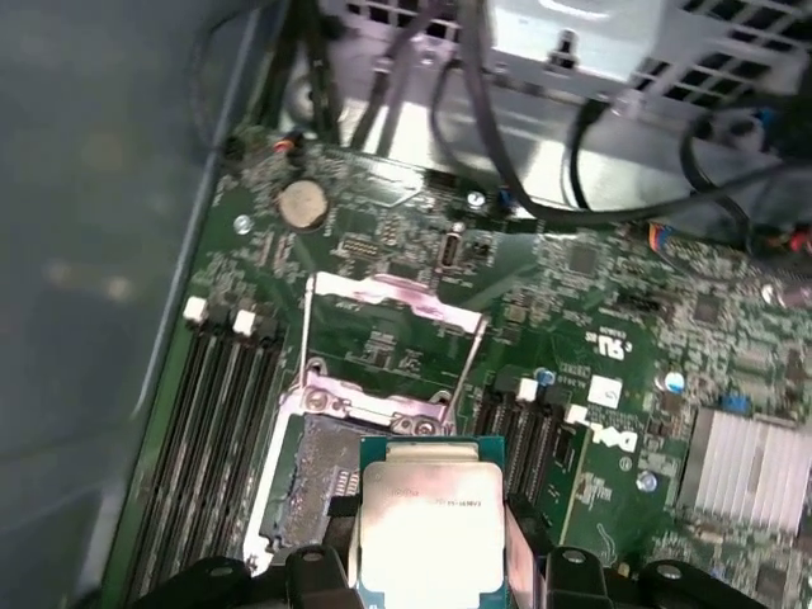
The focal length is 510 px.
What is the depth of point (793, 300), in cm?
21.8
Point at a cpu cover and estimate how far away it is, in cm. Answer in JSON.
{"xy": [396, 292], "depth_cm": 21.3}
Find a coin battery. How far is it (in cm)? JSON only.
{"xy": [302, 204], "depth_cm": 21.2}
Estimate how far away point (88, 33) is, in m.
0.128
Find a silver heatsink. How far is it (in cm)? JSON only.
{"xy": [749, 463], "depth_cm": 20.4}
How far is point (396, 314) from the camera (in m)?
0.215
